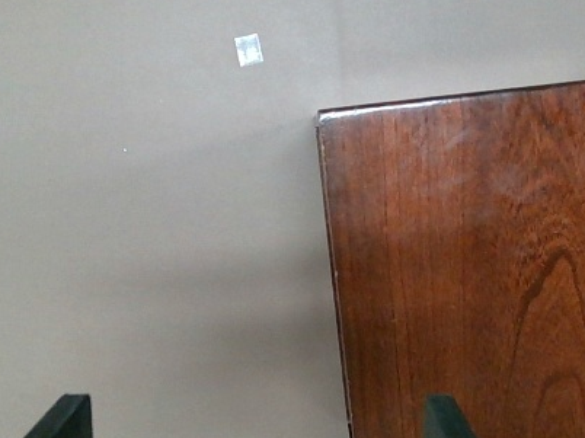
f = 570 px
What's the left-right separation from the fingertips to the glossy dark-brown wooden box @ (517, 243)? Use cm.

right: 16.3 centimetres

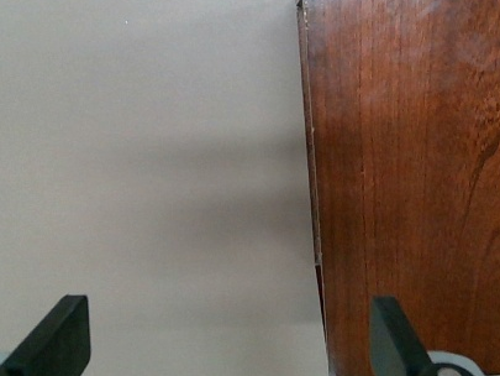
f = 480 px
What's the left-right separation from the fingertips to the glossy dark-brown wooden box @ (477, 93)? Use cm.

right: 17.4 centimetres

